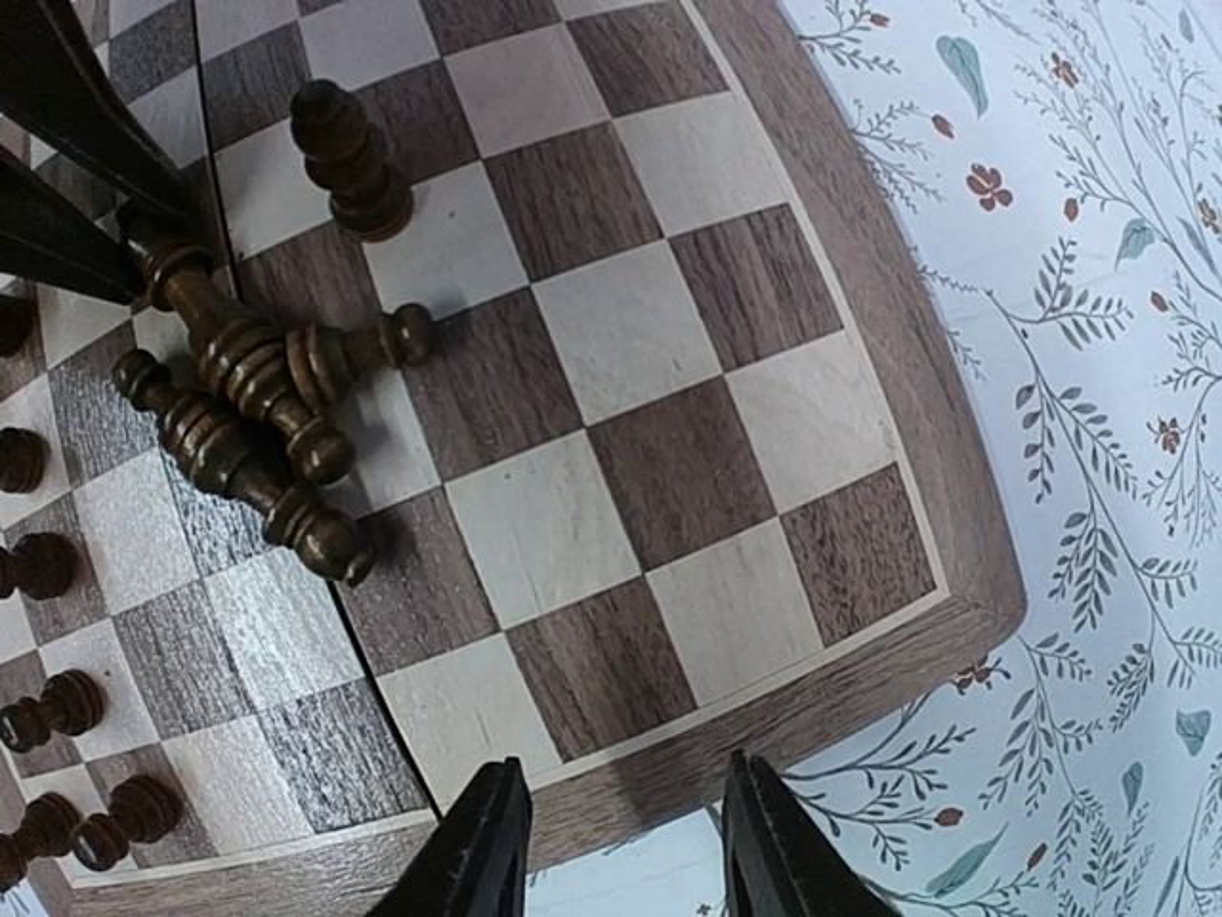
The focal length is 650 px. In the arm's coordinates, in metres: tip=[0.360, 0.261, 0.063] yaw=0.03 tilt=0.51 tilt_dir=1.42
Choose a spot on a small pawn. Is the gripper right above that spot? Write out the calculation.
Small pawn: pixel (337, 138)
Going straight down, the gripper lands at: (607, 724)
Gap right in the picture: about -0.043 m
Gap up in the picture: about 0.103 m
Picture right, in the arm's axes = (cos(yaw), sin(yaw)) = (cos(0.03), sin(0.03)) = (1.000, 0.030)
Picture up, in the arm's axes = (-sin(yaw), cos(yaw)) = (-0.030, 1.000)
Move = gap right * picture right + gap up * picture up = -0.043 * (1.000, 0.030) + 0.103 * (-0.030, 1.000) = (-0.046, 0.102) m
Goal = tip + move = (0.360, 0.261) + (-0.046, 0.102) = (0.314, 0.363) m
Length of the move = sqrt((-0.046)^2 + 0.102^2) = 0.112 m
Lined up (within 0.02 m)? 0.112 >= 0.02, so no
